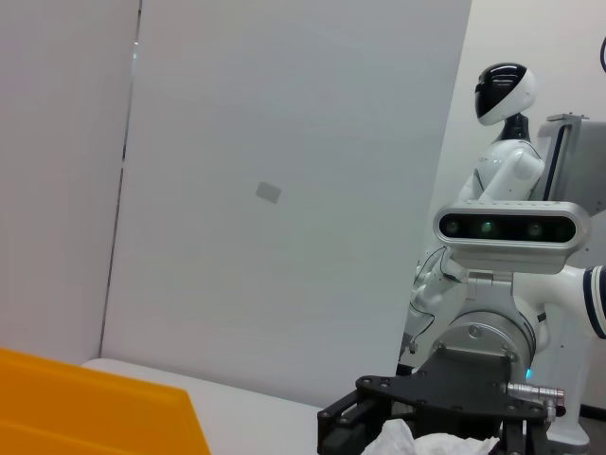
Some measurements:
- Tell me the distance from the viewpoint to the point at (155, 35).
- 0.733 m
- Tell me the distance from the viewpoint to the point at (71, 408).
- 0.482 m
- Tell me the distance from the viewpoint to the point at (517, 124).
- 1.899 m
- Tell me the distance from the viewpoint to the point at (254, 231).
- 0.752 m
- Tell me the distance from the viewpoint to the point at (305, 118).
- 0.724 m
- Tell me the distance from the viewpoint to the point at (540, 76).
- 2.247 m
